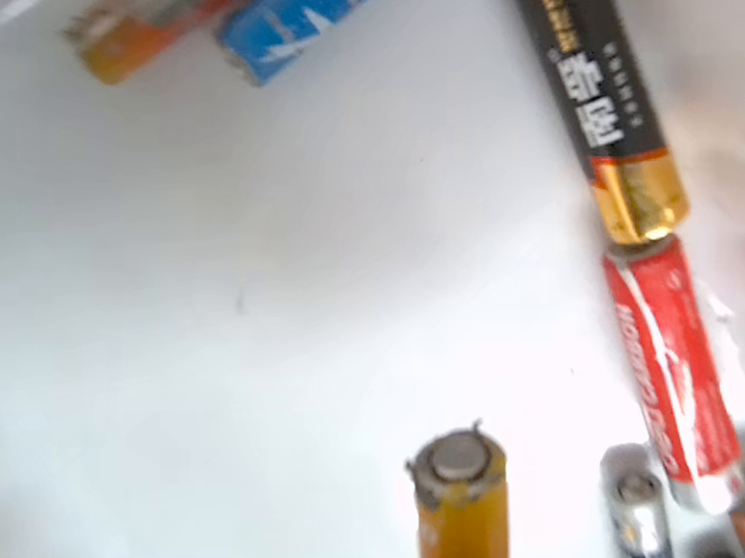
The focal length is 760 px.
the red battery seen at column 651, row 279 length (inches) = 2
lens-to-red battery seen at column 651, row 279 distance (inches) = 5
